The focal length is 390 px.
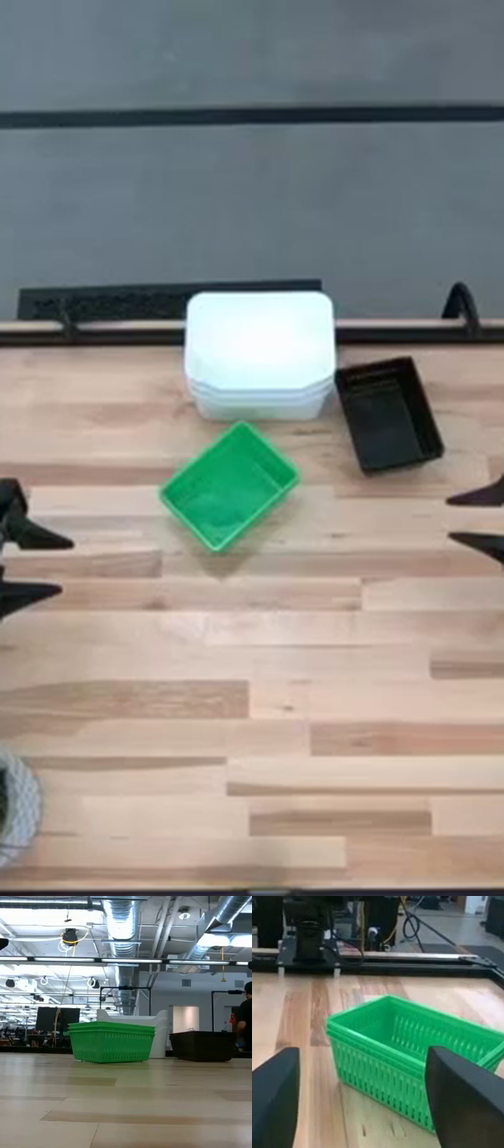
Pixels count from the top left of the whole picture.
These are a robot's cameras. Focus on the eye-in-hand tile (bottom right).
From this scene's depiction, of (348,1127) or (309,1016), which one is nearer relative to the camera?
(348,1127)

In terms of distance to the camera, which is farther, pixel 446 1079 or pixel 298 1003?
pixel 298 1003

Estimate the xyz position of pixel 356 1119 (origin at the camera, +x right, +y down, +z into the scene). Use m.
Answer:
(-0.024, 0.097, 0.393)

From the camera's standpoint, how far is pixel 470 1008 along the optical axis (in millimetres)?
725

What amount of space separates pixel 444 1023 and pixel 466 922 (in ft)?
14.883

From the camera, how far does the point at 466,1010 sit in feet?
2.351

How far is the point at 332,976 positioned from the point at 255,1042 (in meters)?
0.337

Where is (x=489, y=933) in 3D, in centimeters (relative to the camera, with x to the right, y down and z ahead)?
(128.2, -104.5, 463.2)

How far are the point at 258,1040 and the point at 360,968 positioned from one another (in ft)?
1.284

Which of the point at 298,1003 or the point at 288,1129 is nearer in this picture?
the point at 288,1129

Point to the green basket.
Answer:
[415,1055]

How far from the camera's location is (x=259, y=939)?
1.187 meters

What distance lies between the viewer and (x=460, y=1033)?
44.1 centimetres

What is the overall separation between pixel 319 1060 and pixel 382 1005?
0.107 meters

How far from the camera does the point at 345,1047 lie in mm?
404

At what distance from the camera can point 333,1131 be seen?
14.67 inches

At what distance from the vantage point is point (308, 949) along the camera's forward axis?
2.517ft

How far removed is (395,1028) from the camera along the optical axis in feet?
1.636
